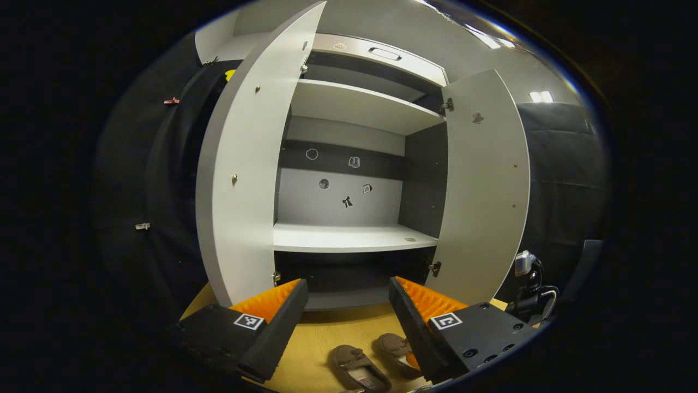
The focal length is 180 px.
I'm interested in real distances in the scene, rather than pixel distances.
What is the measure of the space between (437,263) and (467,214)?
19.0cm

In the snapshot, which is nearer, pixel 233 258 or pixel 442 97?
pixel 233 258

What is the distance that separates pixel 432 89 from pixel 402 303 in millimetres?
764

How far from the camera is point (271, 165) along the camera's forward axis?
0.27m

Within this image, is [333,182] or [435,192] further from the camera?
[333,182]

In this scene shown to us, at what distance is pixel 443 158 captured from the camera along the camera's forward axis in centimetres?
49.2

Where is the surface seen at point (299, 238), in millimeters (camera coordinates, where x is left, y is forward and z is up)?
(121, 410, -107)

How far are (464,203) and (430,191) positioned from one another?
163 millimetres

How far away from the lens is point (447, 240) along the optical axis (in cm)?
42.4

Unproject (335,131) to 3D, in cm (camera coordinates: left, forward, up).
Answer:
(5.3, 63.3, 30.2)

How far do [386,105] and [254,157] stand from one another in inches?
18.31

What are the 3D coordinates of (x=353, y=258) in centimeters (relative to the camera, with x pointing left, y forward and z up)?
(-1.8, 64.9, -26.3)

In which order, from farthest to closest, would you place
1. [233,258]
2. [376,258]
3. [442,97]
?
[376,258] → [442,97] → [233,258]

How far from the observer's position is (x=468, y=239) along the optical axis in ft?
1.17

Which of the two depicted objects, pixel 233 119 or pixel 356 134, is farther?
pixel 356 134

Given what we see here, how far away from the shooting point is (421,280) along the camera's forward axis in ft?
1.61

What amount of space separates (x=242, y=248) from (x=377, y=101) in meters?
0.53

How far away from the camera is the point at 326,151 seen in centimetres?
63.1

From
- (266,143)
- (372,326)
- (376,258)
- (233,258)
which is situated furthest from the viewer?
(376,258)

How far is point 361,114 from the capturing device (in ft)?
1.82

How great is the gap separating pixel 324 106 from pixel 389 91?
1.043 feet

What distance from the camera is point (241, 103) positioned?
0.10 metres

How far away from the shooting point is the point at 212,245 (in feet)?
0.28
